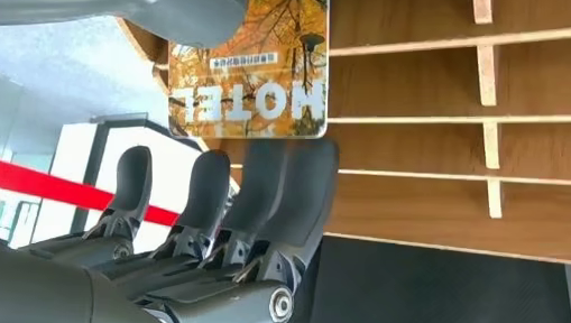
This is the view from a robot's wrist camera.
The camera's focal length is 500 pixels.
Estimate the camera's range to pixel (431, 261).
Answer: 49.3 centimeters.
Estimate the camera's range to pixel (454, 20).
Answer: 12.1 centimeters.
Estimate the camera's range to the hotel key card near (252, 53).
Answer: 14.6 centimeters.
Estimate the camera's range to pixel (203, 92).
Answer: 15.5 centimeters.
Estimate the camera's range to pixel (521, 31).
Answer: 11.3 centimeters.
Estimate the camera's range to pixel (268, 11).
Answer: 14.3 centimeters.
